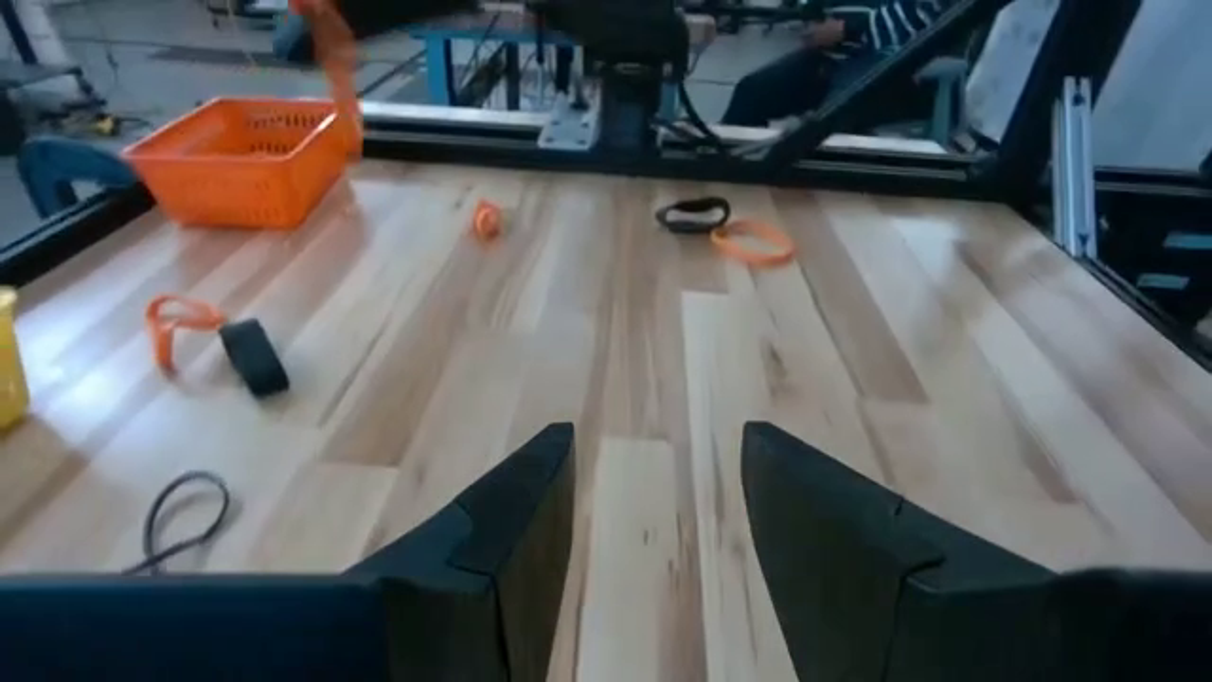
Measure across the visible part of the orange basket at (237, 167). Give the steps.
Physical size ≈ 15.0 cm
Edges: (133, 163), (343, 163)
Size in the image = 343 - 133 = 210 px
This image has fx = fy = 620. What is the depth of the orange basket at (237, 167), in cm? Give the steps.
Depth = focal length * physical size / size in the image = 620 * 15.0 / 210 = 44.3 cm
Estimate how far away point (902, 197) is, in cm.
56.3
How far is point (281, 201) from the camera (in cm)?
43.7
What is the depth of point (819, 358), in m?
0.356
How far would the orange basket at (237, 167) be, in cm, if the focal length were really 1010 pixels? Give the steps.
Depth = focal length * physical size / size in the image = 1010 * 15.0 / 210 = 72.1 cm
